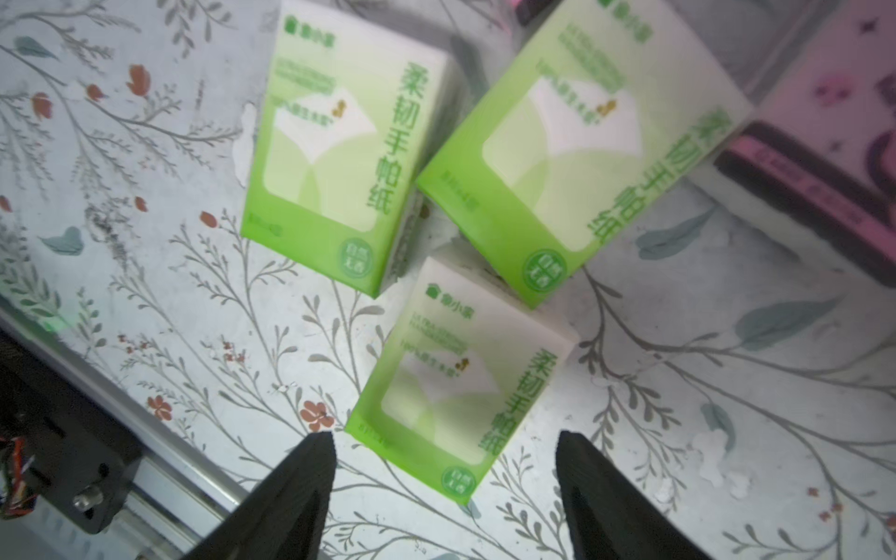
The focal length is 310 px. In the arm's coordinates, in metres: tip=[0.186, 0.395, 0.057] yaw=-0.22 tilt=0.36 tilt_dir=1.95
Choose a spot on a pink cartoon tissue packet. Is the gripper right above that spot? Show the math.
Pink cartoon tissue packet: at (804, 173)
Where the gripper would land: (453, 428)
Error right in the image ≈ 0.086 m
Error up in the image ≈ 0.077 m
Image right, in the arm's axes = (cos(yaw), sin(yaw)) = (cos(-0.22), sin(-0.22)) = (0.976, -0.218)
Image up, in the arm's axes = (-sin(yaw), cos(yaw)) = (0.218, 0.976)
Move = error right × image right + error up × image up = 0.086 × (0.976, -0.218) + 0.077 × (0.218, 0.976) = (0.101, 0.056) m
Target = tip + move = (0.186, 0.395) + (0.101, 0.056) = (0.287, 0.451) m
Distance to move = √(0.101² + 0.056²) = 0.115 m
Lined up (within 0.02 m)? 0.115 ≥ 0.02, so no
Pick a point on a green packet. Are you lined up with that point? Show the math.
Green packet: at (614, 101)
Where the gripper would land: (453, 428)
Error right in the image ≈ 0.040 m
Error up in the image ≈ 0.094 m
Image right, in the arm's axes = (cos(yaw), sin(yaw)) = (cos(-0.22), sin(-0.22)) = (0.976, -0.218)
Image up, in the arm's axes = (-sin(yaw), cos(yaw)) = (0.218, 0.976)
Move = error right × image right + error up × image up = 0.040 × (0.976, -0.218) + 0.094 × (0.218, 0.976) = (0.060, 0.083) m
Target = tip + move = (0.186, 0.395) + (0.060, 0.083) = (0.246, 0.478) m
Distance to move = √(0.060² + 0.083²) = 0.102 m
Lined up (within 0.02 m)? 0.102 ≥ 0.02, so no
